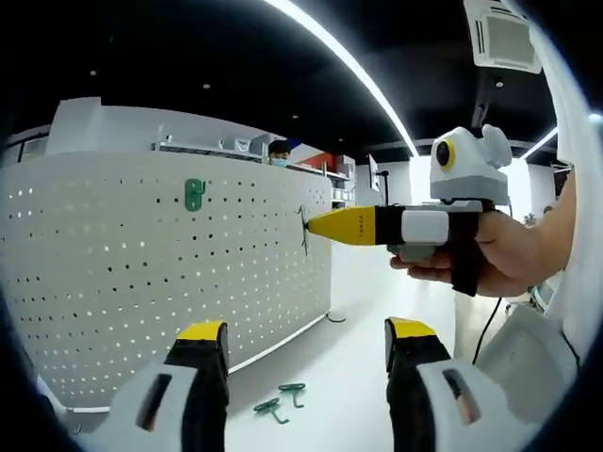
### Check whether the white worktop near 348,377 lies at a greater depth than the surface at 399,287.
No

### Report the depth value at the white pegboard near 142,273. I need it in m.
0.18 metres

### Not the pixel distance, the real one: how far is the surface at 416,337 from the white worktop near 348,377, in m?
0.29 metres

